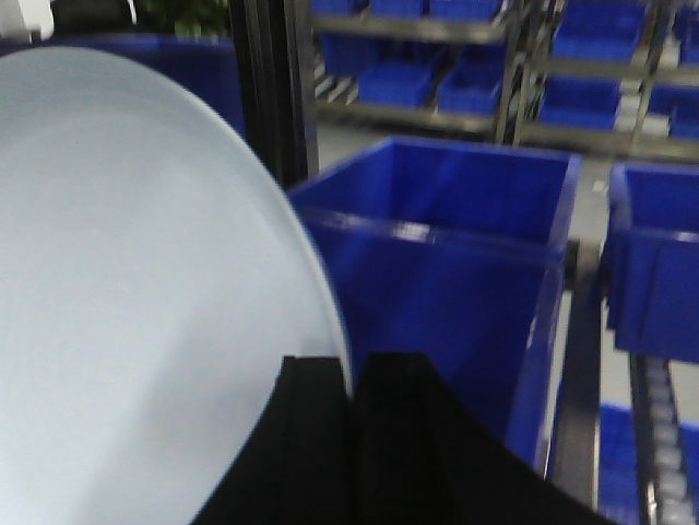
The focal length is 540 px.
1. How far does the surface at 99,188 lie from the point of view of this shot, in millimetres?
The surface at 99,188 sits about 163 millimetres away.
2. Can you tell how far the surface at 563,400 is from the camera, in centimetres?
54.6 centimetres from the camera.
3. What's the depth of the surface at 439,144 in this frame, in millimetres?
Around 1017 millimetres.
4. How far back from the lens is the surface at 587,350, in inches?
Roughly 24.8 inches from the viewpoint.
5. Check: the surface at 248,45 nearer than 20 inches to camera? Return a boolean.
False
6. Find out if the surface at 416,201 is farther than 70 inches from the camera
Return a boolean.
False
